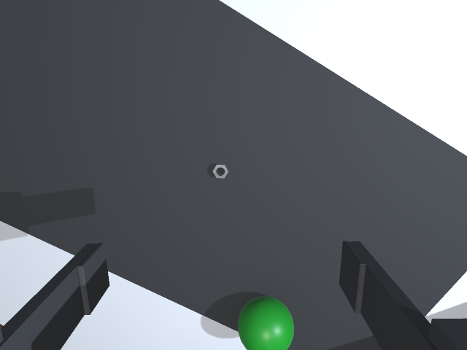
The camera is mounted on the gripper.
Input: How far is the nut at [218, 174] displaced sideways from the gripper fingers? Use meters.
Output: left: 0.011 m
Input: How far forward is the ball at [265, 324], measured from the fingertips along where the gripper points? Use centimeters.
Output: 12.2 cm
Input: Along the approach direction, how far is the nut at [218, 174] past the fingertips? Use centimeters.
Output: 16.1 cm
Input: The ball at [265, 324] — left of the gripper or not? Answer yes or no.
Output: no
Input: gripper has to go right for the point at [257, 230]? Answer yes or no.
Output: yes
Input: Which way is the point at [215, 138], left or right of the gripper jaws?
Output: left
